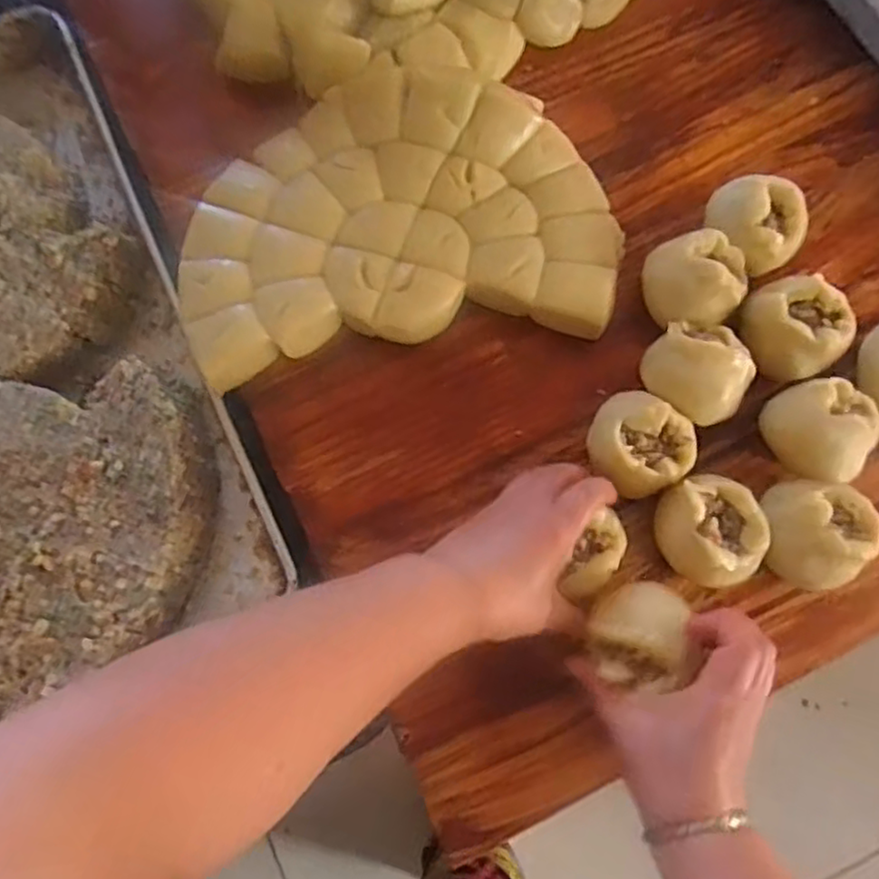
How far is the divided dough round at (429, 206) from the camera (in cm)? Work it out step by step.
Edge pixels: (181, 248), (623, 248)
Physical size ~ 34.9 cm
Size in the image = 623 - 181 = 442 px
Focal length ~ 680 px
Distance = focal length * physical size / size in the image = 680 * 34.9 / 442 = 53.7 cm
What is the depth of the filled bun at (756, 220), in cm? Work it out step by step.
Edge pixels: (724, 183), (792, 258)
Physical size ~ 7.9 cm
Size in the image = sqrt((792 - 724)**2 + (258 - 183)**2) = 101 px
Distance = focal length * physical size / size in the image = 680 * 7.9 / 101 = 53.2 cm
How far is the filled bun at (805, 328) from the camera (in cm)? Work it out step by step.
Edge pixels: (749, 351), (848, 301)
Physical size ~ 8.4 cm
Size in the image = sqrt((848 - 749)**2 + (351 - 301)**2) = 111 px
Distance = focal length * physical size / size in the image = 680 * 8.4 / 111 = 51.5 cm
